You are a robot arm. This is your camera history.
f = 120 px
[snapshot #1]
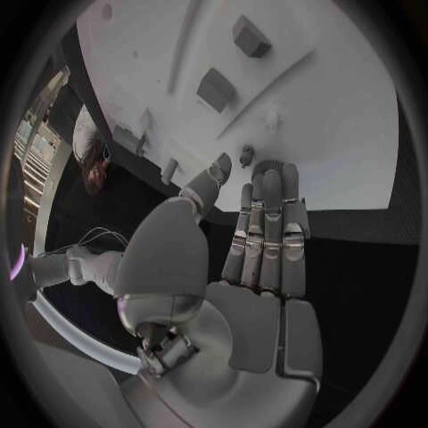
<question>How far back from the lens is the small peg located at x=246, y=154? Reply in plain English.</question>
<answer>The small peg located at x=246, y=154 sits about 123 millimeters away.</answer>
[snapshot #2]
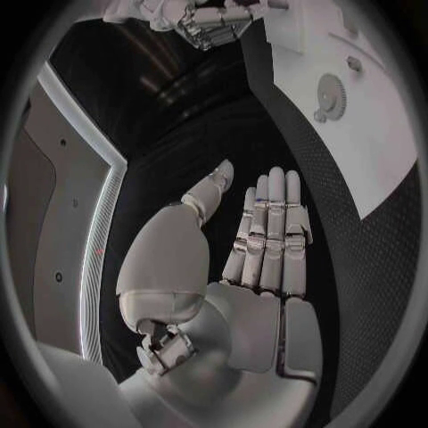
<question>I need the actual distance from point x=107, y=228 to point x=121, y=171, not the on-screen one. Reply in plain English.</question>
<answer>675 millimeters or so.</answer>
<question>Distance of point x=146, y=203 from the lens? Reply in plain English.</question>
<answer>Maybe 892 millimeters.</answer>
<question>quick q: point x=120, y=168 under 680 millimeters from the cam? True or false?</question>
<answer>false</answer>
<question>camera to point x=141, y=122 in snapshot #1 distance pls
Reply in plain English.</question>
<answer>131 millimeters from the camera.</answer>
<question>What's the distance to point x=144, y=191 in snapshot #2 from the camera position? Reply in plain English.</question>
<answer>Depth: 973 millimeters.</answer>
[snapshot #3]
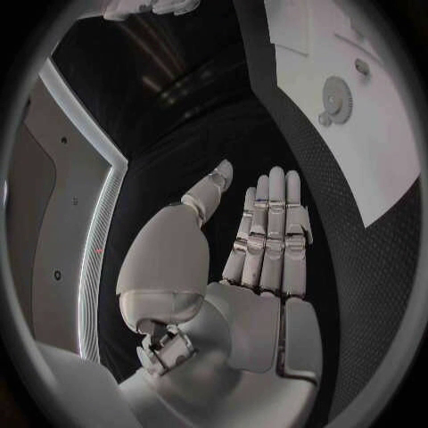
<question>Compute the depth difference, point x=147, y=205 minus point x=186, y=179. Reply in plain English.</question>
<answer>by 123 millimeters</answer>
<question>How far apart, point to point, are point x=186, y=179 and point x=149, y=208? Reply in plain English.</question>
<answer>Around 371 millimeters, point to point.</answer>
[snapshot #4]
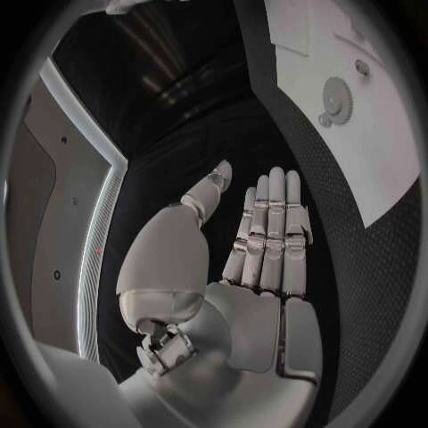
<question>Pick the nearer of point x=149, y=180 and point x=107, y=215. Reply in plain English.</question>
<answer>Point x=149, y=180 is closer to the camera.</answer>
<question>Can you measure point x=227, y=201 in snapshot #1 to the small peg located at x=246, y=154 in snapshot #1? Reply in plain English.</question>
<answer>Straight line: 170 millimeters.</answer>
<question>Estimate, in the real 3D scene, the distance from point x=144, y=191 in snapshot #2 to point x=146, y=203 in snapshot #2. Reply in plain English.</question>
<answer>I get 152 millimeters.</answer>
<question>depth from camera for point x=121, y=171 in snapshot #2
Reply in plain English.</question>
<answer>Estimated at 1383 millimeters.</answer>
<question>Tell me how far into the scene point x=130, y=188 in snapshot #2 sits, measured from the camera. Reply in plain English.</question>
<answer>Estimated at 1146 millimeters.</answer>
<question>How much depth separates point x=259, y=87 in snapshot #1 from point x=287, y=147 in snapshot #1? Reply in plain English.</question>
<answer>Something like 38 millimeters.</answer>
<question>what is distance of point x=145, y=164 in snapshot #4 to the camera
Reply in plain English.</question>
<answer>Its depth is about 1140 millimeters.</answer>
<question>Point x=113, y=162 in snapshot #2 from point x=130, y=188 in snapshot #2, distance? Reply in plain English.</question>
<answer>Just about 613 millimeters.</answer>
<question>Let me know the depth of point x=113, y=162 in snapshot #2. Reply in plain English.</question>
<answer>Maybe 1283 millimeters.</answer>
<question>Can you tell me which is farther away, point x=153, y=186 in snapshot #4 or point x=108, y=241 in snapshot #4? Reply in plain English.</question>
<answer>Point x=108, y=241 in snapshot #4 is more distant.</answer>
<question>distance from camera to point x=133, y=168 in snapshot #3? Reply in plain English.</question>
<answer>Somewhere near 1300 millimeters.</answer>
